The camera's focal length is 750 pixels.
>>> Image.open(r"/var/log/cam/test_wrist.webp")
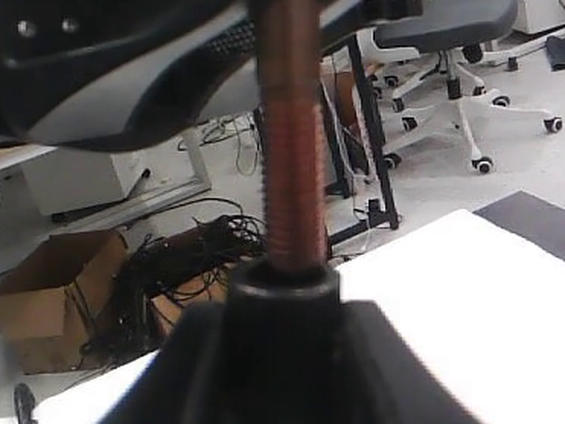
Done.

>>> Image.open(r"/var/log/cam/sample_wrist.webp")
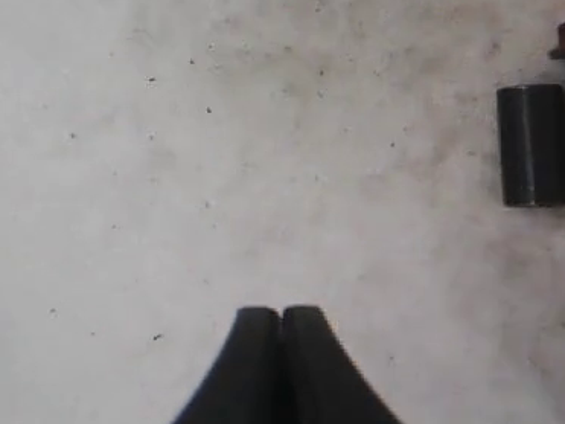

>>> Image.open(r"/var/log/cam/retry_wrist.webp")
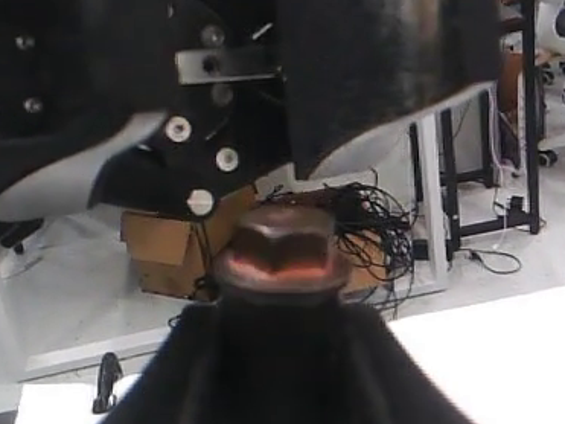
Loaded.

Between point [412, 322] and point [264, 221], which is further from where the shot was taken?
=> Point [412, 322]
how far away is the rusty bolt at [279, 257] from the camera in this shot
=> 0.3 feet
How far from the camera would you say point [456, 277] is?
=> 6.6 feet
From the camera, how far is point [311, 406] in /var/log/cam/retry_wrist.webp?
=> 0.4 feet
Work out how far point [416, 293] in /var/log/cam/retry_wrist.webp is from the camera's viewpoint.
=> 6.5 feet
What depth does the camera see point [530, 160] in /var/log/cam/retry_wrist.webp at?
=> 7.3 feet
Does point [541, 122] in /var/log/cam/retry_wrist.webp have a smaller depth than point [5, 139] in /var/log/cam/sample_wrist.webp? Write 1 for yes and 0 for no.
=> 0
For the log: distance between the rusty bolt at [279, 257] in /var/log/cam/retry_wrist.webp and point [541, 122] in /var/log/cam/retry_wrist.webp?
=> 8.7 feet
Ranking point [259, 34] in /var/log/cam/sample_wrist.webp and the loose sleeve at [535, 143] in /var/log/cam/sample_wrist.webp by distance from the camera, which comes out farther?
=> Point [259, 34] in /var/log/cam/sample_wrist.webp
